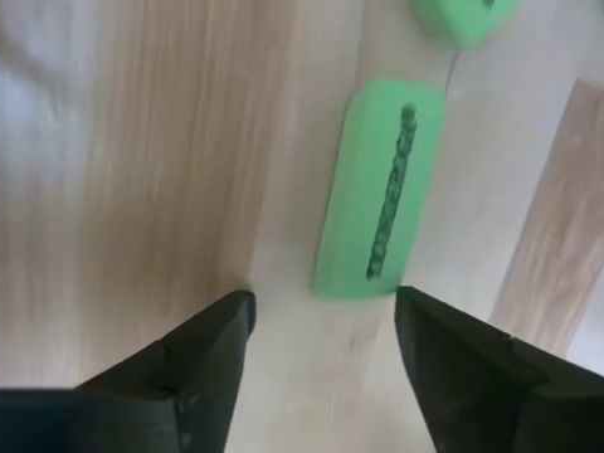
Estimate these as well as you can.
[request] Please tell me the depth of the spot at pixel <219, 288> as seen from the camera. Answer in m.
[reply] 0.096 meters
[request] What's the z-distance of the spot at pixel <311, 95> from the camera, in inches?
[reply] 3.5 inches
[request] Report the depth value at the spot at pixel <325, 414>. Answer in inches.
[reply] 4.6 inches
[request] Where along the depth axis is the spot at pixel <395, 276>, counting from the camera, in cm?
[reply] 10.9 centimeters
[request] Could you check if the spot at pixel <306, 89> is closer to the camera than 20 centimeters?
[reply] Yes
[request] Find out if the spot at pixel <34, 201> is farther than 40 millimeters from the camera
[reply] Yes
